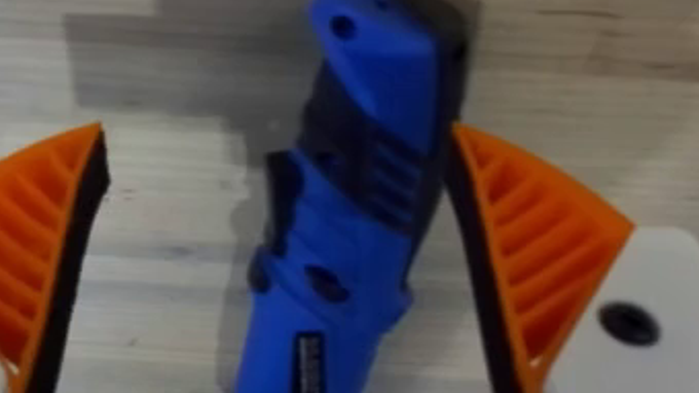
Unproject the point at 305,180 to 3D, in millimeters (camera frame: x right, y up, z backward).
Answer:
(-13, 5, -222)

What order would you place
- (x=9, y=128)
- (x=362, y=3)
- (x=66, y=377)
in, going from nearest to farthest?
(x=362, y=3) < (x=9, y=128) < (x=66, y=377)

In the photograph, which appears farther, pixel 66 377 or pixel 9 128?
pixel 66 377

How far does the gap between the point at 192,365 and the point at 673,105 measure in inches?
8.18

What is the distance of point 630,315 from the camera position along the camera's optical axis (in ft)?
0.41

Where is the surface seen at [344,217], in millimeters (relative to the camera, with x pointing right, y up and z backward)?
(-2, -6, -223)

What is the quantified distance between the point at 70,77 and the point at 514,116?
14.3cm

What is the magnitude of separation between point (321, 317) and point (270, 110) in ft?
0.23

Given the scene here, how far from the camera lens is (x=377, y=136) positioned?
20.8cm

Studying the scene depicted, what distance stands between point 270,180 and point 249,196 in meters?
0.04

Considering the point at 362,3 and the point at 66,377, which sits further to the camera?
the point at 66,377

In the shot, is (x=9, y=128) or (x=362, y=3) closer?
(x=362, y=3)

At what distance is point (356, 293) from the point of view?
240mm

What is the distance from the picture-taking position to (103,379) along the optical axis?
0.32 metres

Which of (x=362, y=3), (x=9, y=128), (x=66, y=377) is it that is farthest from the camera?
(x=66, y=377)

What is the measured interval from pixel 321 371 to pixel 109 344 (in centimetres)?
10.3

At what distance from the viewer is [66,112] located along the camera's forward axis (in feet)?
0.78

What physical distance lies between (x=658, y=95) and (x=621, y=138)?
0.060ft

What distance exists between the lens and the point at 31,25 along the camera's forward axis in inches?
8.59

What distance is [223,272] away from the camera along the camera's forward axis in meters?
0.29

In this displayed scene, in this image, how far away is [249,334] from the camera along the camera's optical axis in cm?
26.7

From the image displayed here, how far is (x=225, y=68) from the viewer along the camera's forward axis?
232 millimetres

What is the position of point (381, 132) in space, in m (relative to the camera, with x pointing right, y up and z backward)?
(0.008, 0.018, -0.207)
